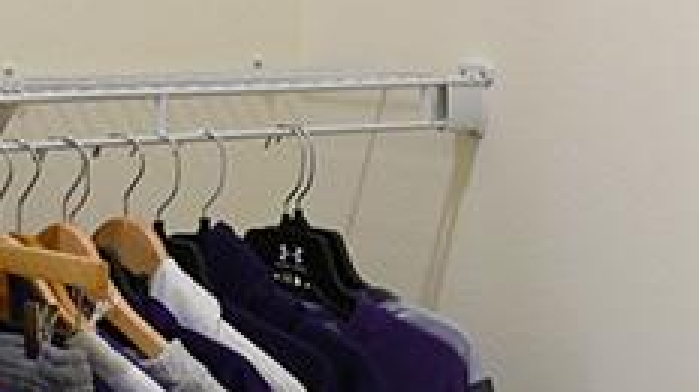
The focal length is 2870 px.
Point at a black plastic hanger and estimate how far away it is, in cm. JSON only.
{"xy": [302, 245], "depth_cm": 369.1}
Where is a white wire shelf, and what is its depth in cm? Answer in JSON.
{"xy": [125, 88], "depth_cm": 354.7}
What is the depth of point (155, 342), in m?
3.331
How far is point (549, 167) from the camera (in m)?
3.682
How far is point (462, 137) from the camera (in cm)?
381.7
